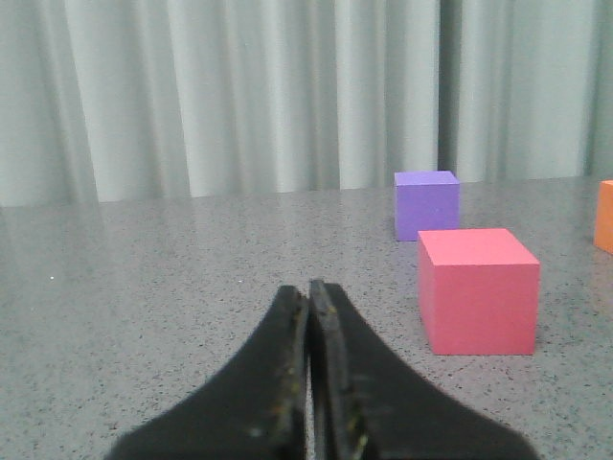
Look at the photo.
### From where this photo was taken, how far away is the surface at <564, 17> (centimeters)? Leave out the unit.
64.3

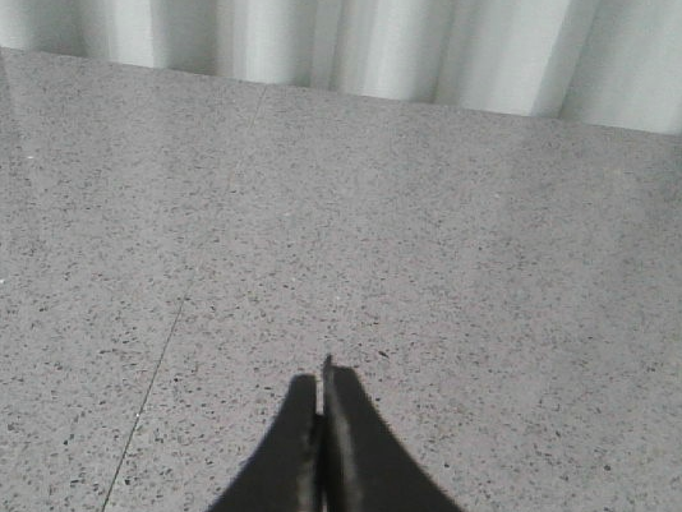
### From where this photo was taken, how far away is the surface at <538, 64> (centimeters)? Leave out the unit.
63.3

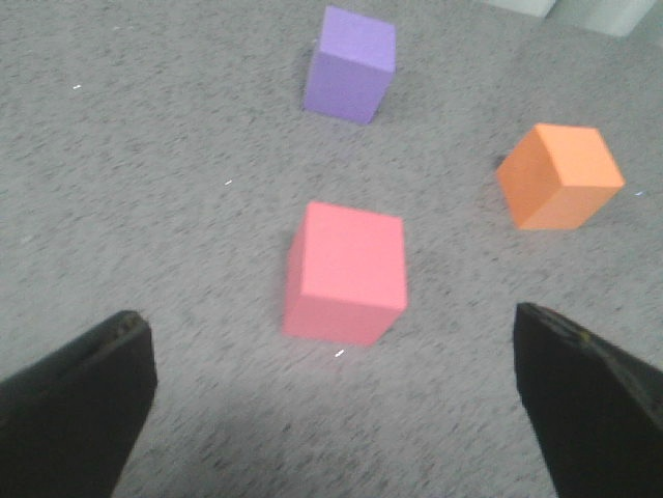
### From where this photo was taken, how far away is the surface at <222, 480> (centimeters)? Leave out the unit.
26.5

